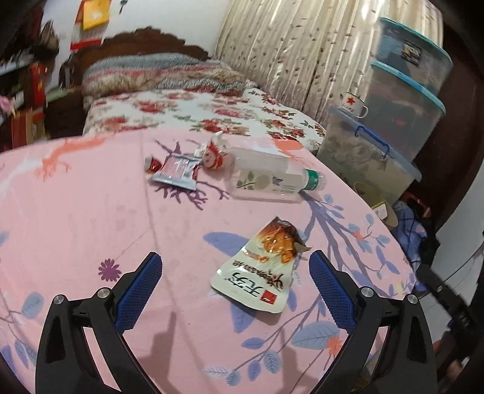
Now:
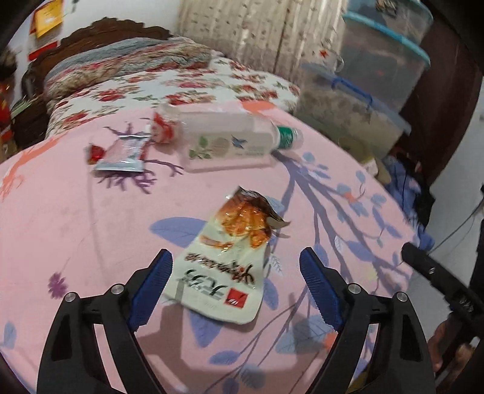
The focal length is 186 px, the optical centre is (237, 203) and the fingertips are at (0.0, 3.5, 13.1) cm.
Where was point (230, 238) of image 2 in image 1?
[267, 254]
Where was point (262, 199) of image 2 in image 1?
[293, 228]
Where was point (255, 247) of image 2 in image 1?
[284, 263]
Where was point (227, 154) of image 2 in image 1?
[265, 188]
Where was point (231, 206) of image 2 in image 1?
[269, 230]
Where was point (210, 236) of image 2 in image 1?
[252, 250]
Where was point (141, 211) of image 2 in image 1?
[195, 222]
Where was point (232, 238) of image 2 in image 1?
[268, 254]
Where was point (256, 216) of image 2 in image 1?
[287, 240]
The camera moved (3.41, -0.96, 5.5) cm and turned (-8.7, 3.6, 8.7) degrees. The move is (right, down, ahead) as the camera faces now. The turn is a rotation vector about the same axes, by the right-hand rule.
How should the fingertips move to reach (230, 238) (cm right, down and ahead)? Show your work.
Same point in image 1: (267, 254)
Lens distortion: too large to triangulate
Depth ≈ 16.3 cm
Right of the camera = (x − centre x) × depth ÷ focal length = (230 − 237) × 16.3 ÷ 186 = -0.6 cm
Down from the camera = (y − centre y) × depth ÷ focal length = (238 − 203) × 16.3 ÷ 186 = 3.1 cm
From the fingertips = (right, down, depth) − fingertips = (-0.6, 3.1, 16.3) − (0.0, 3.5, 13.1) = (-0.6, -0.4, 3.2) cm
Would closing now pinch that exact spot? no
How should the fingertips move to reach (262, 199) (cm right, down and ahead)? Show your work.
Same point in image 1: (293, 228)
Lens distortion: too large to triangulate
Depth ≈ 18.0 cm
Right of the camera = (x − centre x) × depth ÷ focal length = (262 − 237) × 18.0 ÷ 186 = 2.4 cm
Down from the camera = (y − centre y) × depth ÷ focal length = (199 − 203) × 18.0 ÷ 186 = -0.4 cm
From the fingertips = (right, down, depth) − fingertips = (2.4, -0.4, 18.0) − (0.0, 3.5, 13.1) = (2.4, -3.9, 4.9) cm
Would closing now pinch that exact spot? no
